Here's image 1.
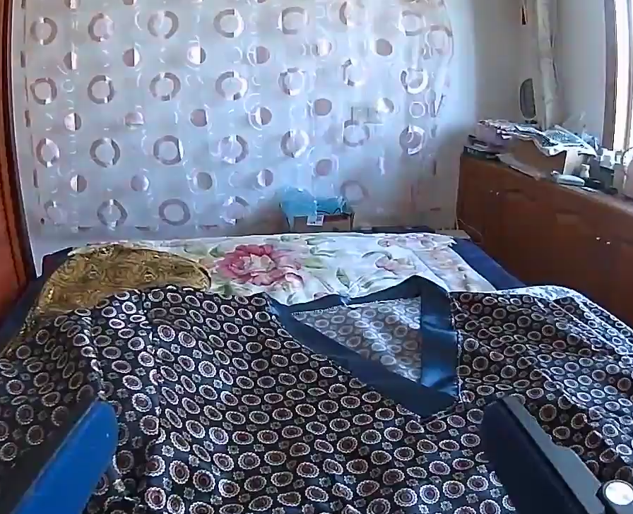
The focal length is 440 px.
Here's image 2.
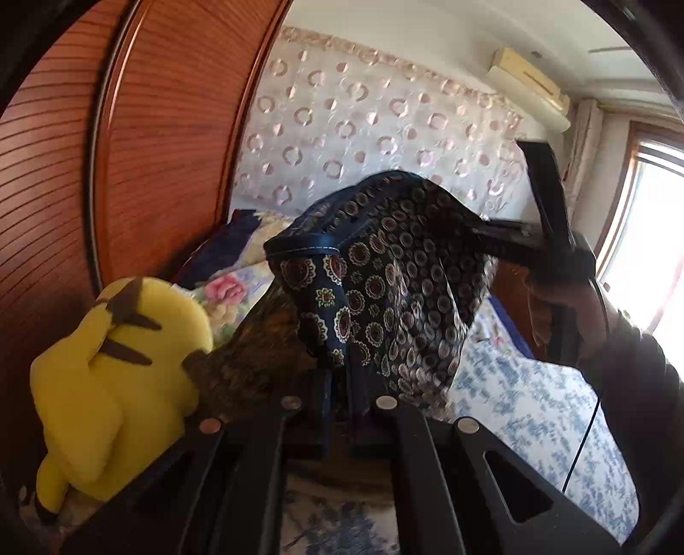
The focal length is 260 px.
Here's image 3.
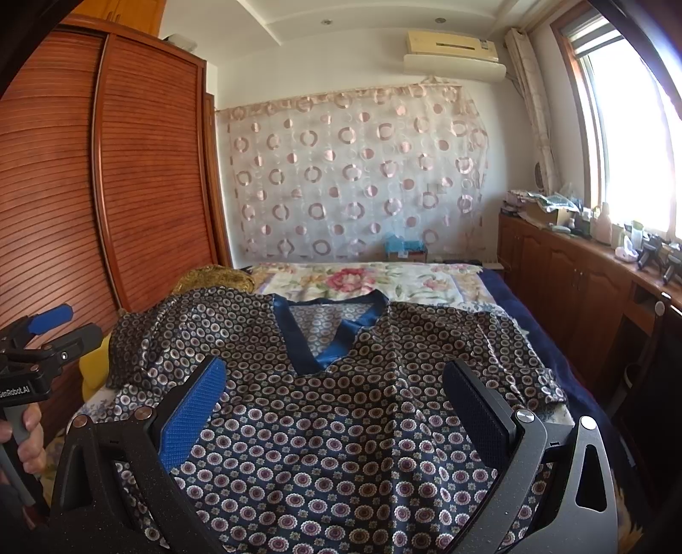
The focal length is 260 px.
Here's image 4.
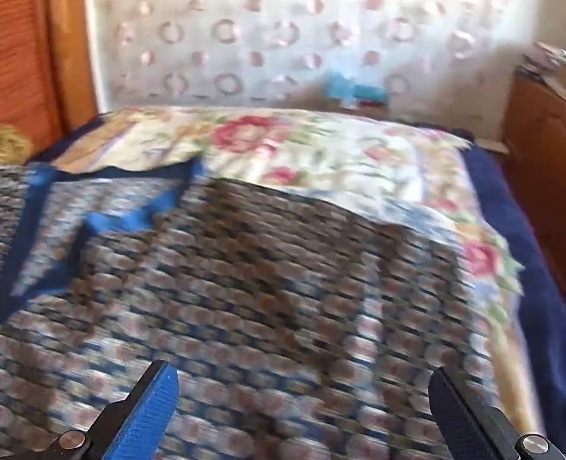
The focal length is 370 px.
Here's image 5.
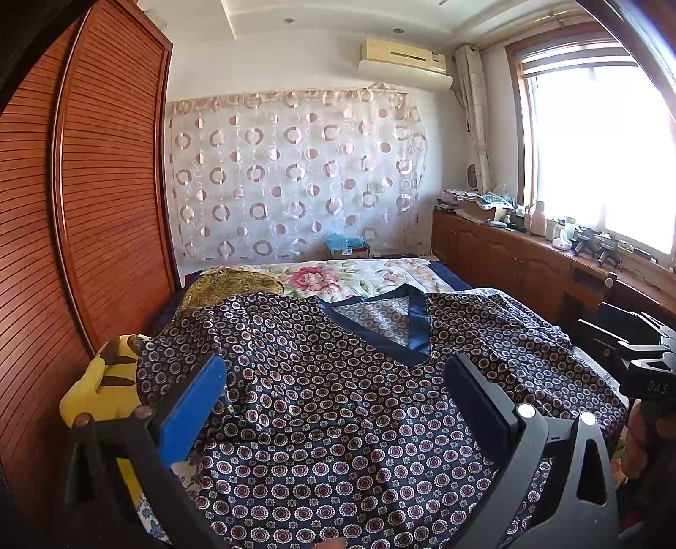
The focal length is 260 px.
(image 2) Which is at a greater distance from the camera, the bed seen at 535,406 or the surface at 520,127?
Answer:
The surface at 520,127 is farther.
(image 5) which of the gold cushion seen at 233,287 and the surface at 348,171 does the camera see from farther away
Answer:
It's the surface at 348,171.
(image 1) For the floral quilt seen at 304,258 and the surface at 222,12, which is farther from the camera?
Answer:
The surface at 222,12 sits farther back.
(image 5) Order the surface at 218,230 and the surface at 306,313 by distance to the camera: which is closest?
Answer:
The surface at 306,313 is closer to the camera.
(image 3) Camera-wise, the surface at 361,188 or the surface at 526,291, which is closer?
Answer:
It's the surface at 526,291.
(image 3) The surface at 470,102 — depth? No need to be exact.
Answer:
Around 1.6 metres.
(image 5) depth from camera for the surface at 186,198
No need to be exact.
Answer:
The camera is 1.8 metres from the surface at 186,198.
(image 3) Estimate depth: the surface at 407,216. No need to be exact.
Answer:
I'd estimate 2.0 metres.
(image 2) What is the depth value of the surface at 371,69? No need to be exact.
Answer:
About 1.4 metres from the camera.
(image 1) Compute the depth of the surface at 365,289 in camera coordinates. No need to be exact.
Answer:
Close to 1.2 metres.
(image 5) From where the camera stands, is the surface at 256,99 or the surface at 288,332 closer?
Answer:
The surface at 288,332 is closer to the camera.
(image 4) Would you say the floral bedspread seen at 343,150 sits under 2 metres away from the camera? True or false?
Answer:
true
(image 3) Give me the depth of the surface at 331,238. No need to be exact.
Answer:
2.2 metres.
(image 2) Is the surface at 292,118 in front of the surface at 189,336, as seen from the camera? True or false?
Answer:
false
